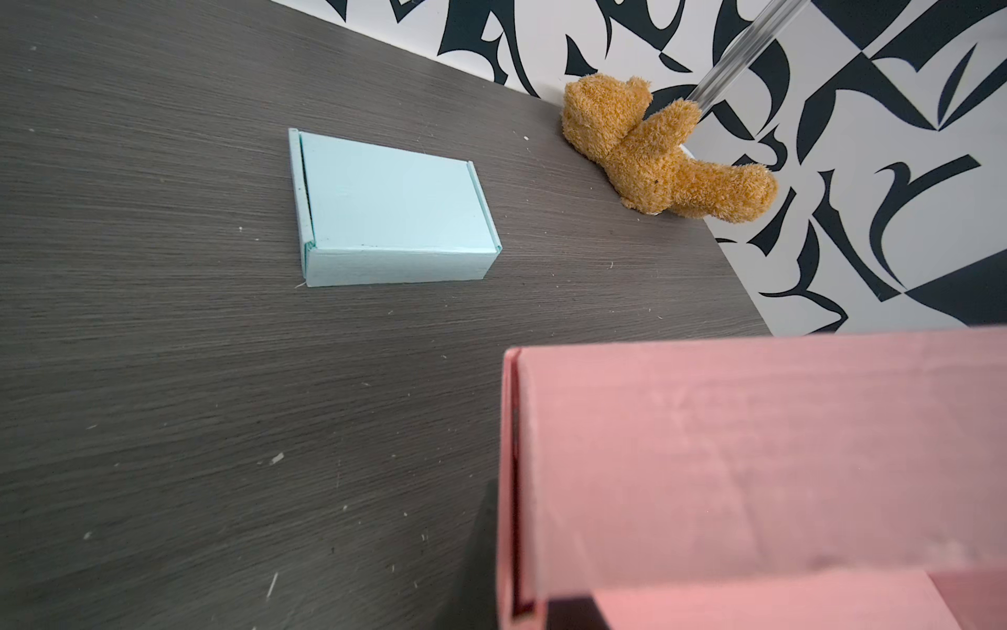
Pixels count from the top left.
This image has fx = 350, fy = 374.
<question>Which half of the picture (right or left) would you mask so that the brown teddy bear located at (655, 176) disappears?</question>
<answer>right</answer>
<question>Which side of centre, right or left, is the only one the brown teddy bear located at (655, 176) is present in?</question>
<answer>right</answer>
